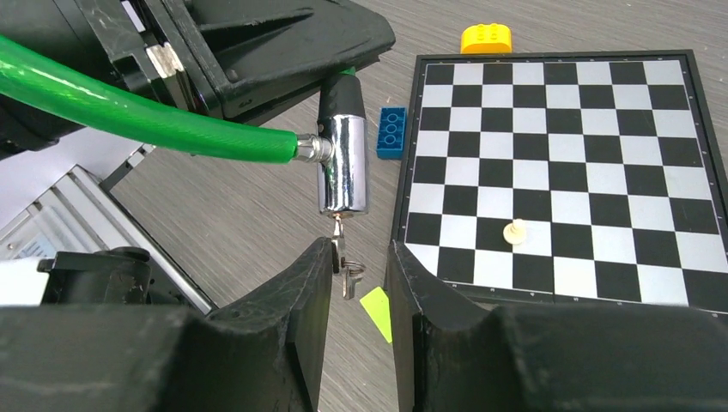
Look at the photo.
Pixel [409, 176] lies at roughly 0.417 m from the camera.
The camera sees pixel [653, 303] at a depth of 0.320 m.
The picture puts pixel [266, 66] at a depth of 0.133 m.
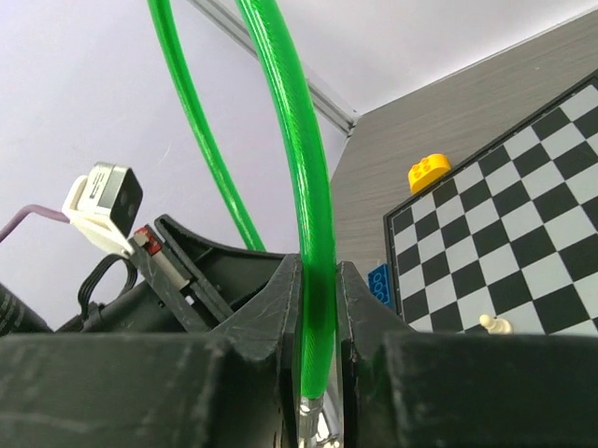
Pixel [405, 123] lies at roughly 0.728 m from the camera.
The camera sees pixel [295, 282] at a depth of 0.119 m.
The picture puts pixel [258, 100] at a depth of 0.872 m.
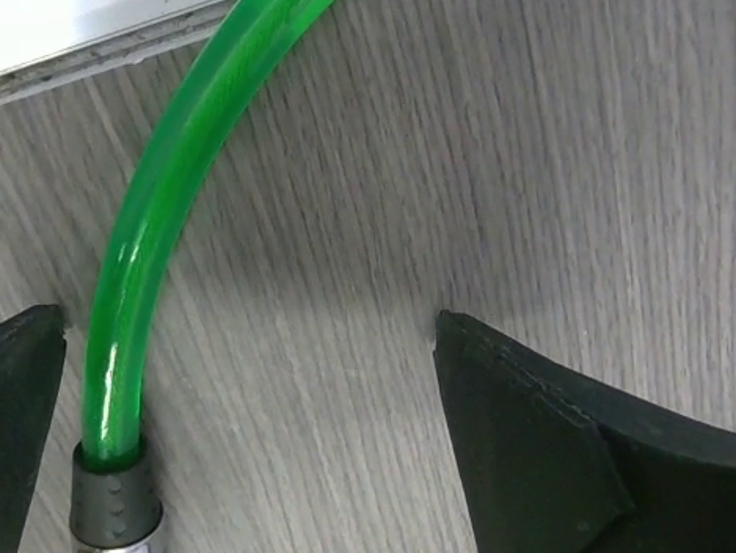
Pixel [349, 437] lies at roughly 0.169 m from the camera.
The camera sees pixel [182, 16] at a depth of 0.133 m.
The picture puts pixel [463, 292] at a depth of 0.155 m.
